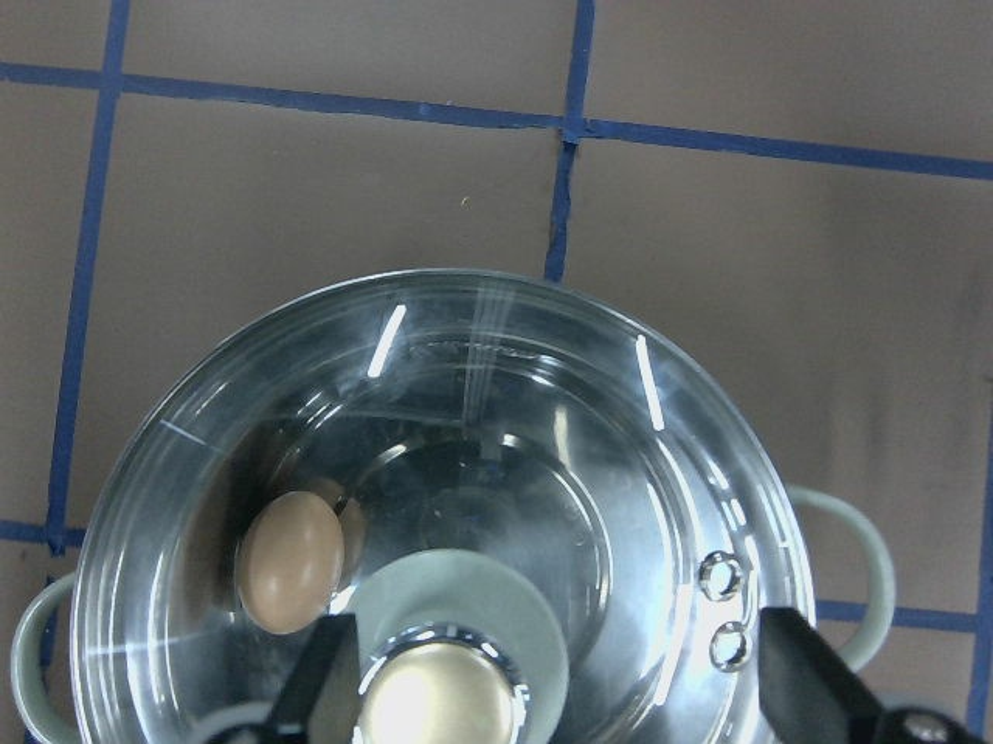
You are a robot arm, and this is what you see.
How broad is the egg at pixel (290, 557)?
0.042 meters.
